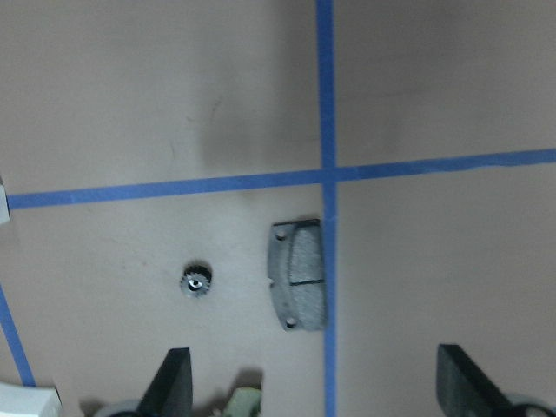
Input: Depth reading at the spot at pixel (x=426, y=29)?
Output: 25.7 centimetres from the camera.
Input: Checking: how far is the spot at pixel (x=9, y=354) from my camera right now?
Output: That's 31.8 centimetres.
Input: The spot at pixel (x=496, y=307) — depth?
Output: It's about 33.5 centimetres away.
